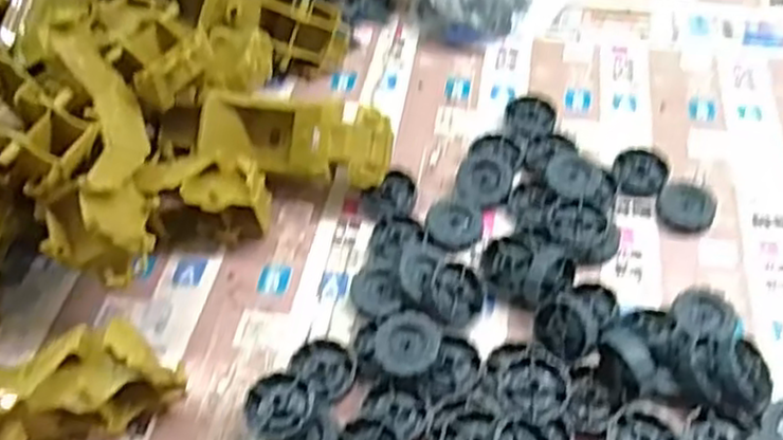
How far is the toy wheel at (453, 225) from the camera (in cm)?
50.4
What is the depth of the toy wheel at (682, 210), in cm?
51.4
